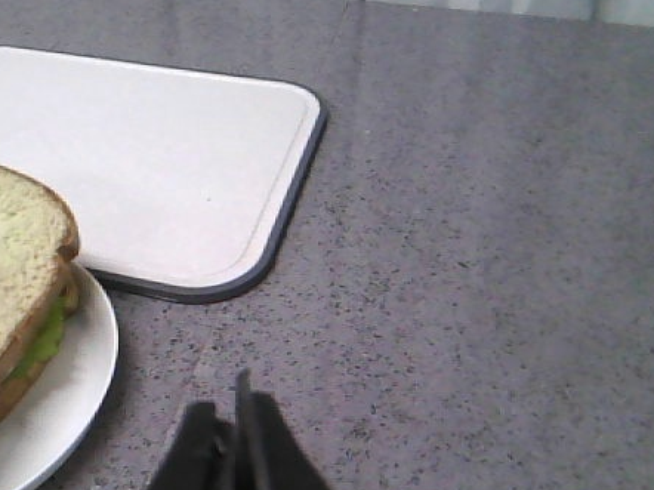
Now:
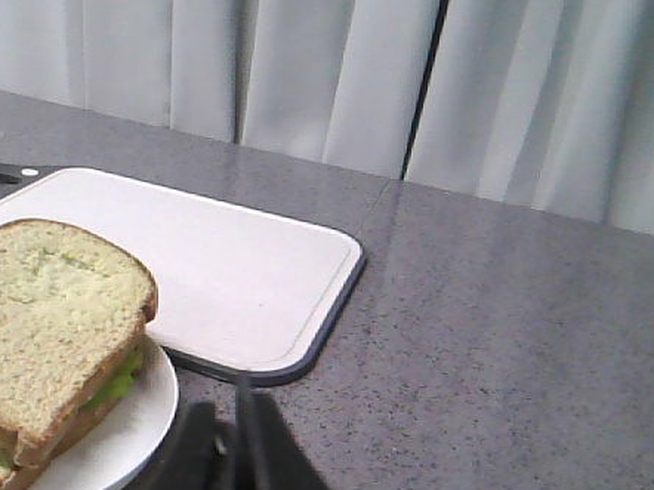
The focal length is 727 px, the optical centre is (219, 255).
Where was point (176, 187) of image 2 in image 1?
[106, 53]
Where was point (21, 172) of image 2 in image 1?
out of view
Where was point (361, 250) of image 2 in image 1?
[320, 106]
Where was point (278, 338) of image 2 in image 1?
[232, 238]
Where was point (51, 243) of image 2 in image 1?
out of view
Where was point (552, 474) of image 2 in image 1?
[540, 358]
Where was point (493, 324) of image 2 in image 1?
[471, 177]
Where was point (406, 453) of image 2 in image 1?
[379, 359]
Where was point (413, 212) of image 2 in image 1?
[378, 42]
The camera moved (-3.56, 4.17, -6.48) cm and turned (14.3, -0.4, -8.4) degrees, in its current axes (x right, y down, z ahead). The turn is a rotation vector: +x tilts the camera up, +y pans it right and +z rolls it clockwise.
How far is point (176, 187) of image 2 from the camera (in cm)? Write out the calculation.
Same point in image 1: (106, 53)
Lens distortion: small
With the camera's turn undone = (106, 53) rotated by (-14.3, 0.4, 8.4) degrees = (132, 226)
Shift in x = 132 − 176 = -44 px
Pixels from centre = 132 − 219 = -87 px
Depth = (focal length × move right − pixels from centre × move ahead) / shift = (727 × (-3.56) − (-87) × (-6.48)) / (-44) = (-2588.12 − 563.76) / (-44) = -3151.88 / (-44) = 71.6 cm
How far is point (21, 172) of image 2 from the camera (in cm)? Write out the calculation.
Same point in image 1: out of view, so can't triangulate
Estimated depth ≈ 68.7 cm
